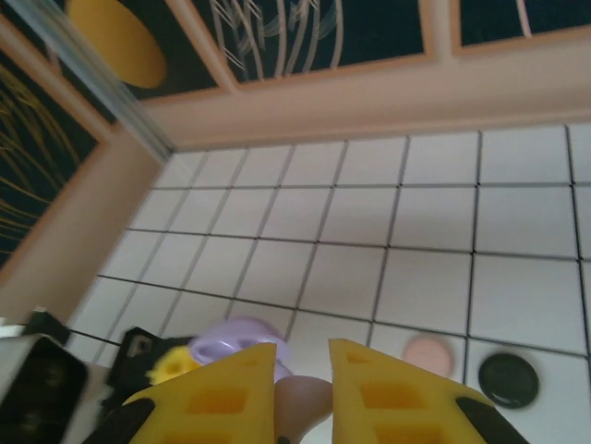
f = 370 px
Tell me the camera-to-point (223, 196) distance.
Maybe 25.6 inches.
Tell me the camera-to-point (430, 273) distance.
Maybe 16.8 inches.
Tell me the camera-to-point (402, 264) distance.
Maybe 17.6 inches.
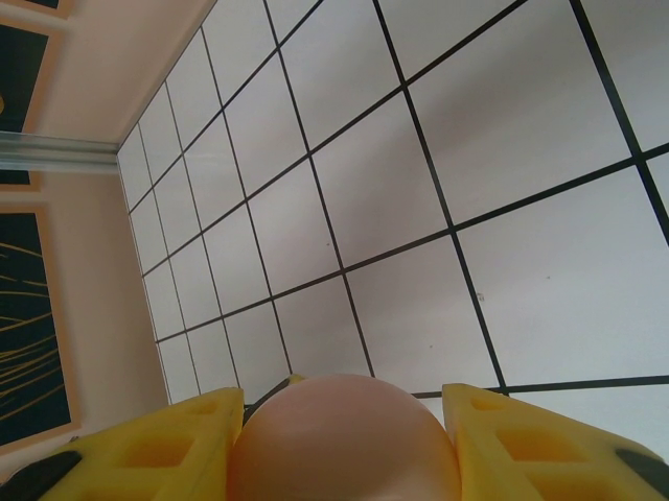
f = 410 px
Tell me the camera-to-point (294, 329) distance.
Maybe 14.8 inches.
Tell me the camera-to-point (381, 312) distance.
Maybe 11.9 inches.
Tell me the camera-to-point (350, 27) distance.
Maybe 11.6 inches.
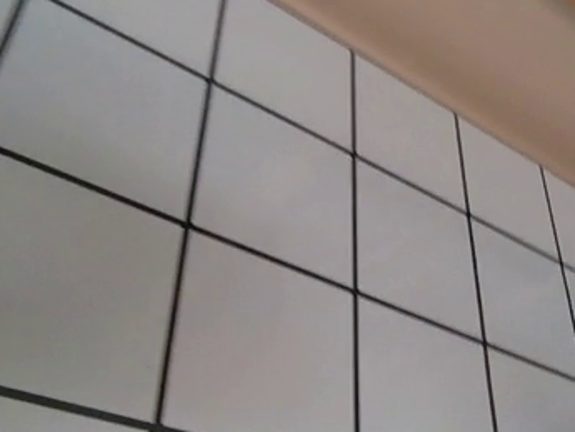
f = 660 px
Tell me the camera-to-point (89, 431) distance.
Maybe 9.4 inches.
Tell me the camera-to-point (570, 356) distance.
Maybe 17.4 inches.
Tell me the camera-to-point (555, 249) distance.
Maybe 19.8 inches.
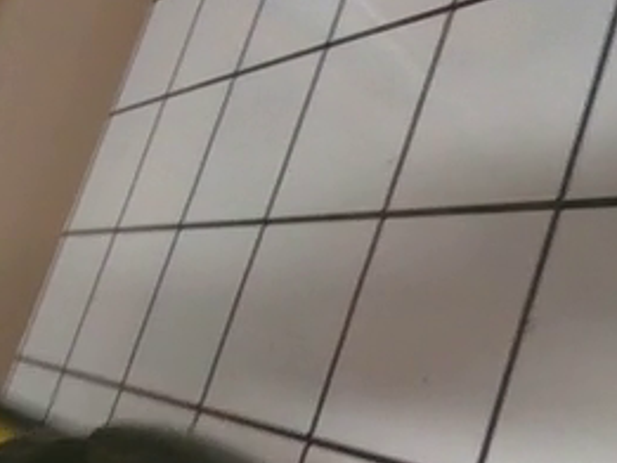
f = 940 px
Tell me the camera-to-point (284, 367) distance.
Maybe 16.3 inches.
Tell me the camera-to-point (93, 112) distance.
Maybe 31.5 inches.
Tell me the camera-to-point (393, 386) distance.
Maybe 13.8 inches.
